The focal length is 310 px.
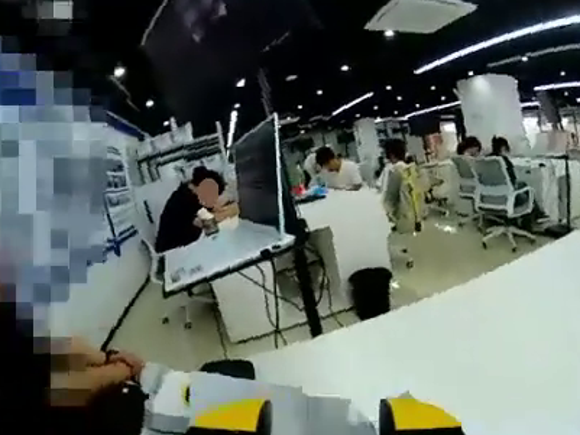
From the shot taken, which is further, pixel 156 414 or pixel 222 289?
pixel 222 289

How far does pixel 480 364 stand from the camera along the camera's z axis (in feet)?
0.940

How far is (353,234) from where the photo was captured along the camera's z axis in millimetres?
2012

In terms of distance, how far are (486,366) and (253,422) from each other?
0.340 metres

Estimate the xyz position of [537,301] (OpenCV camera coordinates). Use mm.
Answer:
(387, 118, 348)

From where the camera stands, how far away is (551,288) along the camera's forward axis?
1.171 feet

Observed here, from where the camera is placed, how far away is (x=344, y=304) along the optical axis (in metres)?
1.987

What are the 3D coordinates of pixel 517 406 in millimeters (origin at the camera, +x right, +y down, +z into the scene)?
(235, 191, 203)

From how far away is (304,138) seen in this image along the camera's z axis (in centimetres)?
456.5

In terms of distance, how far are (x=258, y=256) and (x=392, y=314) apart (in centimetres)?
27.1

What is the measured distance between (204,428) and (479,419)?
0.292 m

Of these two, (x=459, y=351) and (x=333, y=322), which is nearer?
(x=459, y=351)

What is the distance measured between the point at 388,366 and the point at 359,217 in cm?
170.9

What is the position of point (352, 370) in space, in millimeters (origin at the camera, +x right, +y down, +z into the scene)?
(82, 207, 369)

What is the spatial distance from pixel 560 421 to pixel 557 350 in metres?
0.117

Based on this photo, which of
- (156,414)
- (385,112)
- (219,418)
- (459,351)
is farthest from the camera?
(385,112)

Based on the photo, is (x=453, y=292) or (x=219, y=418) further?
(x=453, y=292)

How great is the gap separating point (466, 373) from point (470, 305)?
0.525ft

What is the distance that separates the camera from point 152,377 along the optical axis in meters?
0.257

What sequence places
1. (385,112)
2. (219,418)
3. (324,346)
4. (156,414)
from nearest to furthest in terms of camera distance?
(219,418) < (156,414) < (324,346) < (385,112)

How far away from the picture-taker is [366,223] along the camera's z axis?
202.9cm

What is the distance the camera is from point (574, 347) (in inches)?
8.95

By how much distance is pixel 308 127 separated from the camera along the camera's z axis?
179.44 inches
